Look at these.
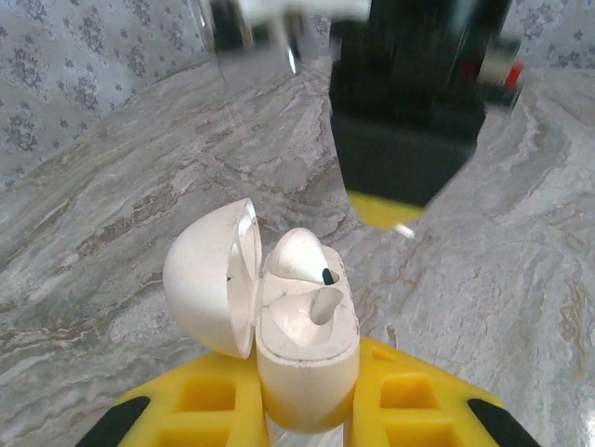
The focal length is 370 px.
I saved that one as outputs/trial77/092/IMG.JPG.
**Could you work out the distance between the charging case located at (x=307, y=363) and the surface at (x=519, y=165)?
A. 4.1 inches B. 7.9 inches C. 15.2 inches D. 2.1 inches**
C.

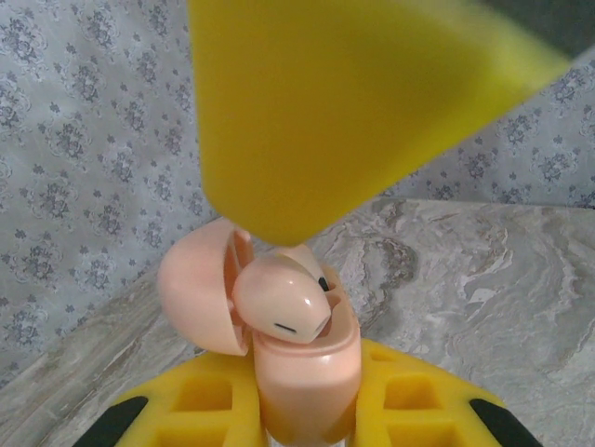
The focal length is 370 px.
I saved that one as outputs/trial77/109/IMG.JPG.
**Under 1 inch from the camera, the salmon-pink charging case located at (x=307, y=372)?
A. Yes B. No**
B.

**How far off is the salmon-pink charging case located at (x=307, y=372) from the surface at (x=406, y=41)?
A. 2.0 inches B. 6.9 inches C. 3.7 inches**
A.

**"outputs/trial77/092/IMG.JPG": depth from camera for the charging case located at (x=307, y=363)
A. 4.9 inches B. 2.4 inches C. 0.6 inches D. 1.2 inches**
B.

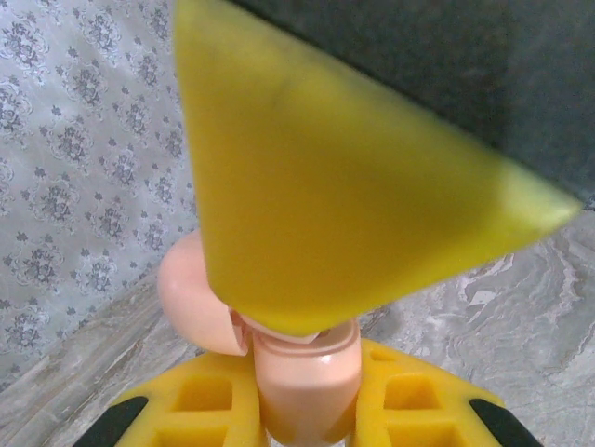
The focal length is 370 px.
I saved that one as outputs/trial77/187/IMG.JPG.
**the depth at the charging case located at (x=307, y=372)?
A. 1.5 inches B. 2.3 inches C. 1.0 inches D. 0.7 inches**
B.

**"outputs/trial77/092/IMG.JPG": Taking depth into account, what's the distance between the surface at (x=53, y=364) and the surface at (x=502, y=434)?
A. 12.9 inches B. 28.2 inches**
A.

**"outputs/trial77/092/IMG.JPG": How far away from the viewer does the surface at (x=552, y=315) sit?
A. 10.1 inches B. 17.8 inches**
A.

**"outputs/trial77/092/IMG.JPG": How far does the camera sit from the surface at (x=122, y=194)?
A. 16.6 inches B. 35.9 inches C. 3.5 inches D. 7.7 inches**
A.

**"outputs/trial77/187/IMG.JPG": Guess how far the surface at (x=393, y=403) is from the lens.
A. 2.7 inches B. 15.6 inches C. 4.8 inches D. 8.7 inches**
A.

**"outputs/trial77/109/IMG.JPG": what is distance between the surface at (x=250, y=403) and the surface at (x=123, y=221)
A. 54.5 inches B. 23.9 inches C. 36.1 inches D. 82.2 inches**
B.

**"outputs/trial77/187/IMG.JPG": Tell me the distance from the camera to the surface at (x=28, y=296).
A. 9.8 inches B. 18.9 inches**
B.

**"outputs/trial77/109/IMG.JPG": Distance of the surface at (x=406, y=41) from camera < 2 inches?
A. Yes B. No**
A.

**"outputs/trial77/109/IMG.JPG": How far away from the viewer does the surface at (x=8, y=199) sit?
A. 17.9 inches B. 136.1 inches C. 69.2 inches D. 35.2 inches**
A.

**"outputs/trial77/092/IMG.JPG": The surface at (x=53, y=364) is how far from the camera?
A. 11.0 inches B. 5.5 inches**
A.

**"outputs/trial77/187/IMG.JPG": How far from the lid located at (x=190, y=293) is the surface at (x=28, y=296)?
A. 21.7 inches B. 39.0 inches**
A.

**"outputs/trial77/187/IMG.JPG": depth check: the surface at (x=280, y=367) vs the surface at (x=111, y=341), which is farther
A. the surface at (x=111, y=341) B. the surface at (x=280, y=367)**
A.

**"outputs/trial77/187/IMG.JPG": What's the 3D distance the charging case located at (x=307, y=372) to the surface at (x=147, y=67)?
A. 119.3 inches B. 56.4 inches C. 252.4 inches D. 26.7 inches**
D.

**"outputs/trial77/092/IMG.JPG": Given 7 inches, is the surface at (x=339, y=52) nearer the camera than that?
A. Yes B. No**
A.

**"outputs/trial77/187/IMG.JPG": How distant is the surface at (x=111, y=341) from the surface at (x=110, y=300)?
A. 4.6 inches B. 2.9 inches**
A.

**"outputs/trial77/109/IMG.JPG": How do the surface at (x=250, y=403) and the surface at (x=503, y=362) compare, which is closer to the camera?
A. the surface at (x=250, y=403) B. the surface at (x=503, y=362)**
A.

